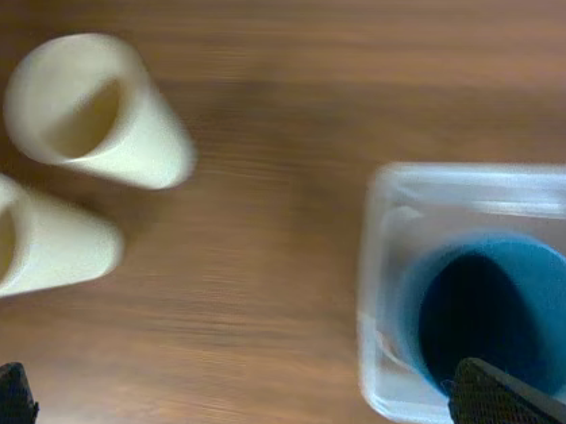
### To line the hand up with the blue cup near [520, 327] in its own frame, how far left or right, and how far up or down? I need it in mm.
172 millimetres right; 103 millimetres down

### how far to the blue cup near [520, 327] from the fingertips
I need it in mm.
approximately 249 millimetres

